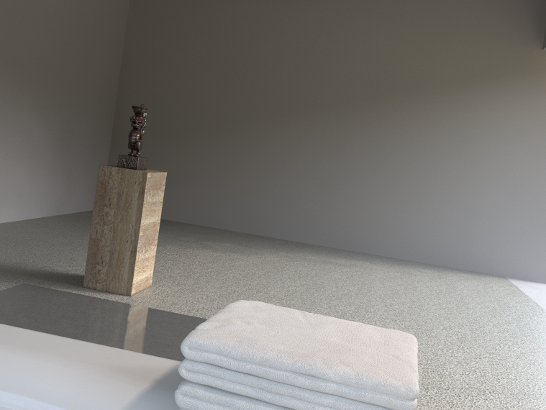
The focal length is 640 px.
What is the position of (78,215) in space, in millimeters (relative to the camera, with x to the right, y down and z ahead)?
(-1985, 106, 6451)

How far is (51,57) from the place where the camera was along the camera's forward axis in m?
5.65

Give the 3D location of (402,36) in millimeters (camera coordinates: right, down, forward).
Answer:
(1350, -1760, 6635)

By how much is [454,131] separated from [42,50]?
4082 millimetres

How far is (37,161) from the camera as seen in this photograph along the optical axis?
18.7 feet

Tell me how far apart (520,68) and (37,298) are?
17.2 feet

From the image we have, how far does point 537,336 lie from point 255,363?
3708mm

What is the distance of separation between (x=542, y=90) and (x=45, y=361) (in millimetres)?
6377

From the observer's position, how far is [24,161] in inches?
216

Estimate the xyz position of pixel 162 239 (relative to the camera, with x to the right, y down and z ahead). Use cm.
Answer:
(-100, 31, 573)

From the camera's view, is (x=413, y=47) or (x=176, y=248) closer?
(x=176, y=248)

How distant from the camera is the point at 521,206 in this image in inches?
257

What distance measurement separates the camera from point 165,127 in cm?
710

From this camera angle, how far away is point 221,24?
693 centimetres

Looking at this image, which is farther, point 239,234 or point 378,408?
point 239,234

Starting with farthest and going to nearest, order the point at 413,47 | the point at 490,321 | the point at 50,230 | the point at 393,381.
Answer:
the point at 413,47 > the point at 50,230 > the point at 490,321 > the point at 393,381

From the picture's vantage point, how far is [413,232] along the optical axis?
673 cm

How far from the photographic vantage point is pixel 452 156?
261 inches

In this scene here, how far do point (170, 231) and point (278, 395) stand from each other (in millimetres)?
5511

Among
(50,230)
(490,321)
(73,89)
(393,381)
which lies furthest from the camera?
(73,89)

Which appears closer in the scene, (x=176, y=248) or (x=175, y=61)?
(x=176, y=248)

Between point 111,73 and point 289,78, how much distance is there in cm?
196

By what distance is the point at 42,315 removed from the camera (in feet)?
9.69
